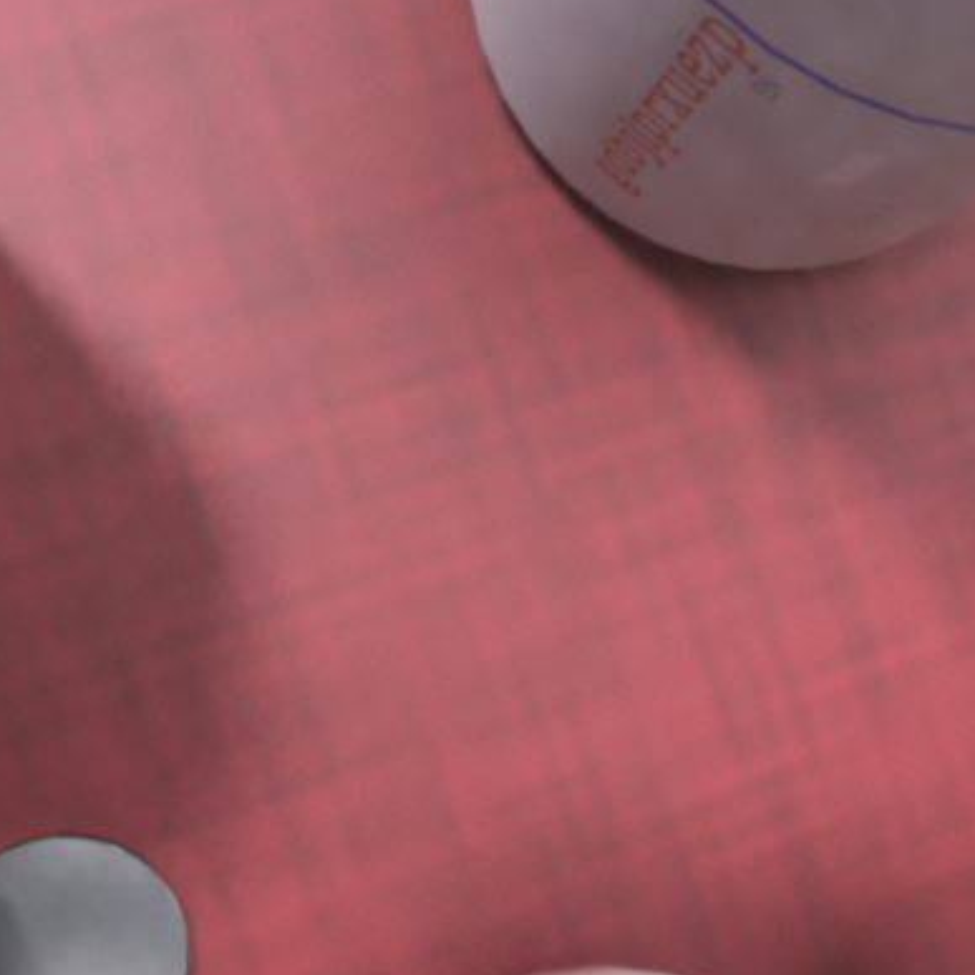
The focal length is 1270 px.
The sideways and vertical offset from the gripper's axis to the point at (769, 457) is 30 millimeters right and 43 millimeters up.
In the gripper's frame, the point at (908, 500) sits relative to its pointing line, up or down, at 38 millimeters up.
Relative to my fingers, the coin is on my left.
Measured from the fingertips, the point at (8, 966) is 50 millimeters away.
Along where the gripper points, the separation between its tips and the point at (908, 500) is 34 millimeters.
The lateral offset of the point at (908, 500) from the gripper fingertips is 46 millimeters right.
